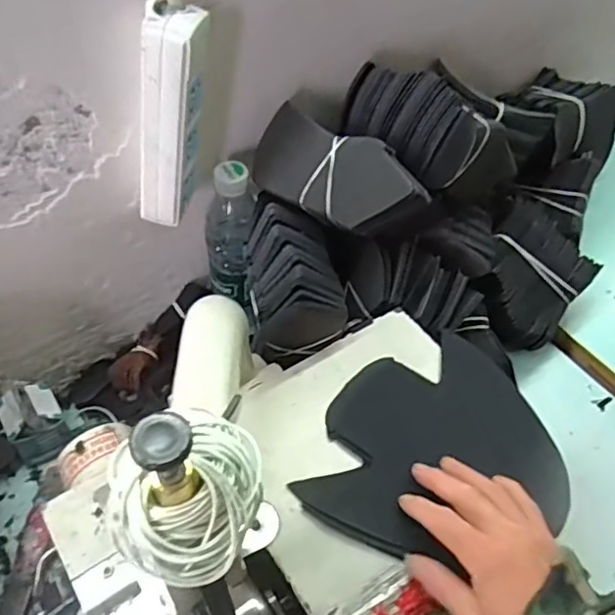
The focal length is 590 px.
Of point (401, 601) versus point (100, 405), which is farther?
point (100, 405)

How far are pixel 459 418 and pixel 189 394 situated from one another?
9.09 inches

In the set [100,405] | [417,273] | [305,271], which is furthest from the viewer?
[100,405]

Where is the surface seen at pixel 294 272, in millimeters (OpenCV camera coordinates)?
(-11, -29, 492)

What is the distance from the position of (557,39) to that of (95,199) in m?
0.697

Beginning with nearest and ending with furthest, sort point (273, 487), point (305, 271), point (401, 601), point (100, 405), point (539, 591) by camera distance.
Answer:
point (539, 591) < point (401, 601) < point (273, 487) < point (305, 271) < point (100, 405)

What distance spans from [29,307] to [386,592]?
1.307 ft

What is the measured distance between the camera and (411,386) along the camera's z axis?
50.2 cm

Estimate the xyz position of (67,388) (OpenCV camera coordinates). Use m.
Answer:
(-0.263, 0.089, 0.651)

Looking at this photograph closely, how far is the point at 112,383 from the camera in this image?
63.8 cm

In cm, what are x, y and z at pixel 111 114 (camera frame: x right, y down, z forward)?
(-15.5, -15.3, 46.9)

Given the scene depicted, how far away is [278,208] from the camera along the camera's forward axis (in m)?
0.539

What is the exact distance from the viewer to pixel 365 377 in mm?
508

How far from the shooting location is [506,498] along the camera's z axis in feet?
1.350

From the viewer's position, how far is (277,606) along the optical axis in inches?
16.19

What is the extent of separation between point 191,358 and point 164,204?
174 millimetres

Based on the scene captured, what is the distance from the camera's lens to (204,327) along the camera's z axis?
401 mm

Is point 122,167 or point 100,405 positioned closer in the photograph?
point 122,167

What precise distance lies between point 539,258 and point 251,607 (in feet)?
1.573

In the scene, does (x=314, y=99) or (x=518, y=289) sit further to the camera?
(x=518, y=289)

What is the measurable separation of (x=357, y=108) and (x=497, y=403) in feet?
0.977

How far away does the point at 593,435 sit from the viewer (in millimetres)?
649

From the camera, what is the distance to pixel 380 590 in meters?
0.400
